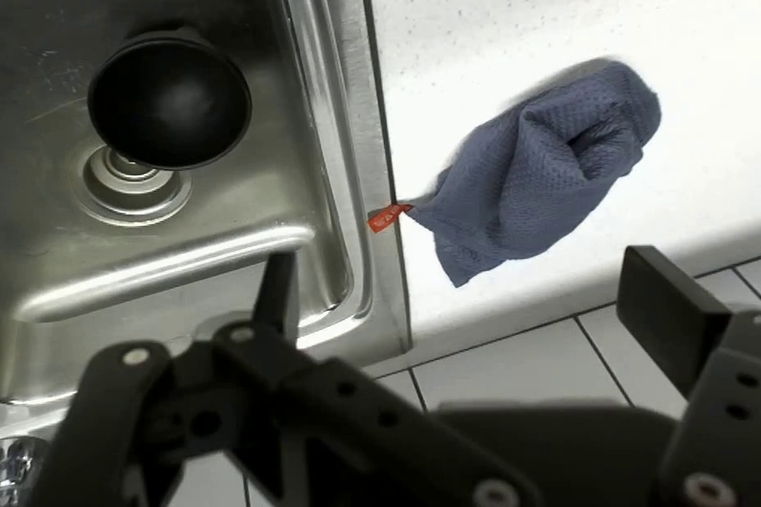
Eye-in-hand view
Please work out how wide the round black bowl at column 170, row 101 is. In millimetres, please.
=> roughly 118 mm
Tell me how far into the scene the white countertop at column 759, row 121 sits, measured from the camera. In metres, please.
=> roughly 0.545 m
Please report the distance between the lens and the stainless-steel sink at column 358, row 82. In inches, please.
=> roughly 16.1 in
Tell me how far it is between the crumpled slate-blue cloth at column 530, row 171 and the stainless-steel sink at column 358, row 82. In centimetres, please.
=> roughly 14.6 cm
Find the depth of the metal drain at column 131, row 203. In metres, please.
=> roughly 0.614 m
